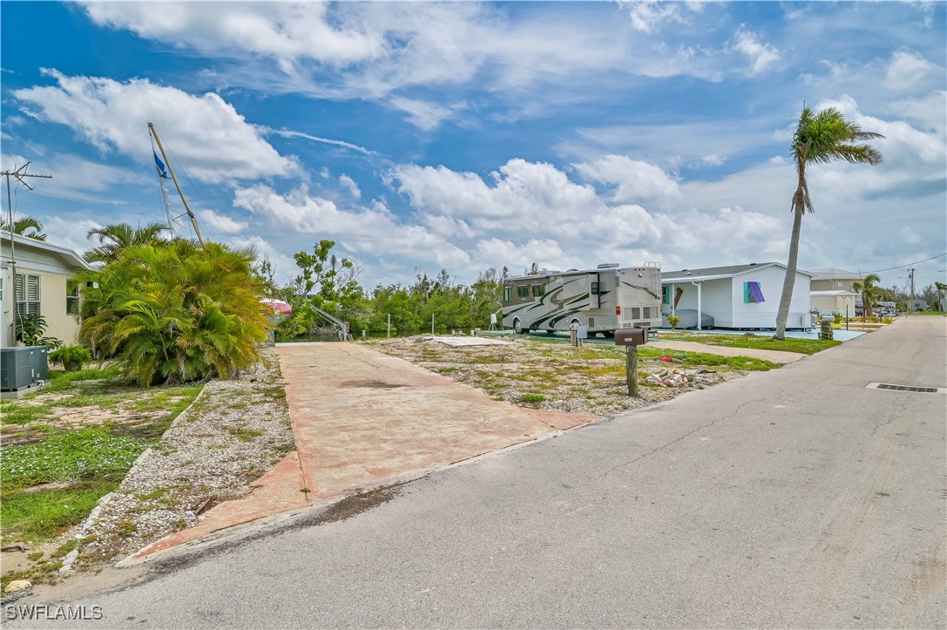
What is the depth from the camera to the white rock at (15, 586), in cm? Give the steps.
Edges: (3, 589), (31, 583)
True size across the line of sight ≈ 15.8 cm
Apparent size = √((31 - 3)² + (589 - 583)²) = 29 px
Focal length ≈ 590 px
Depth = focal length × true size / apparent size = 590 × 15.8 / 29 = 321.4 cm
